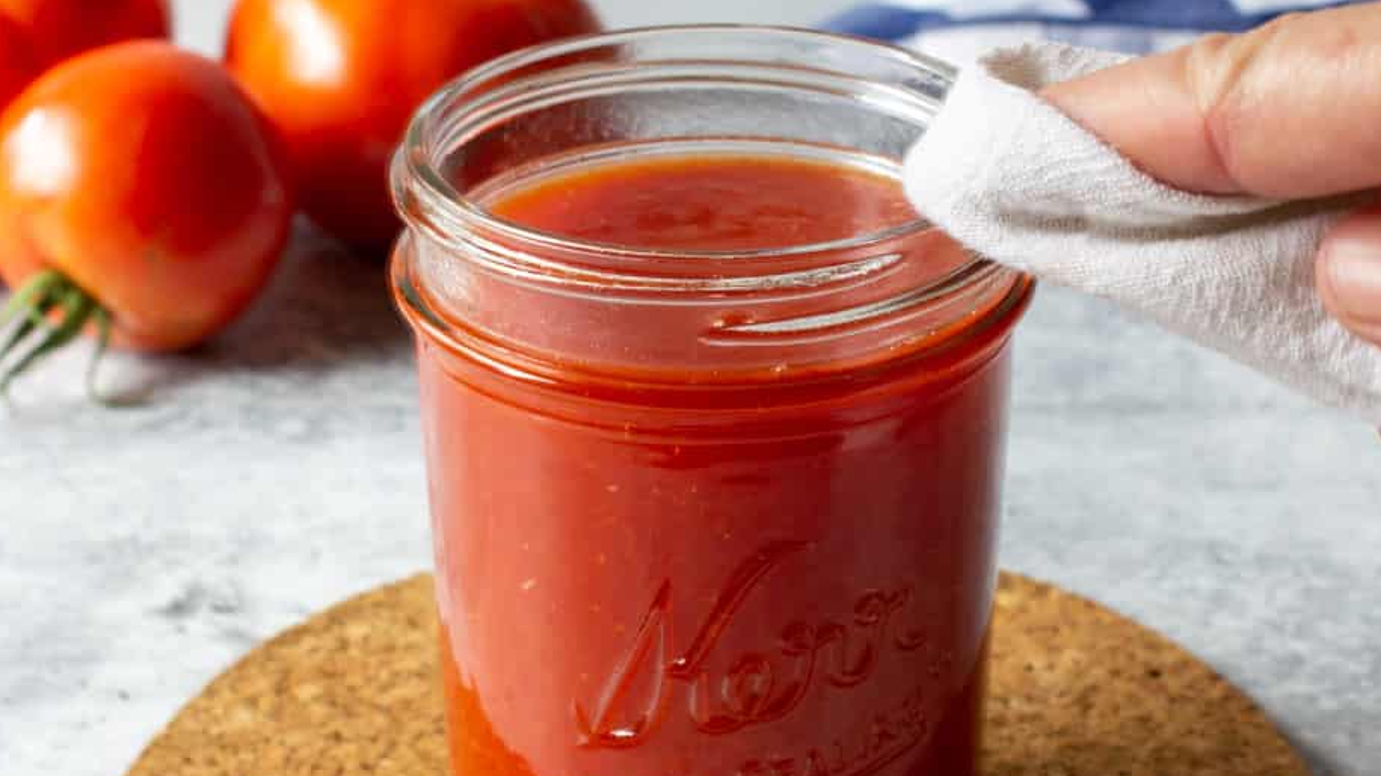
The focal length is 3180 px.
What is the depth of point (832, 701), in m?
0.370
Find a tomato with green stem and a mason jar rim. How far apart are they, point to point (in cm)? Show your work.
Tomato with green stem: at (399, 26), depth ≈ 60.0 cm
Mason jar rim: at (667, 263), depth ≈ 34.8 cm
Gap in the image plane ≈ 7.1 cm
Depth gap = 60.0 - 34.8 = 25.2 cm
Total distance = √(gap in the image plane² + depth gap²) = √(7.1² + 25.2²) = 26.2 cm
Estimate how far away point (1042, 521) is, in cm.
51.2
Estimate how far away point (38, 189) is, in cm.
55.5
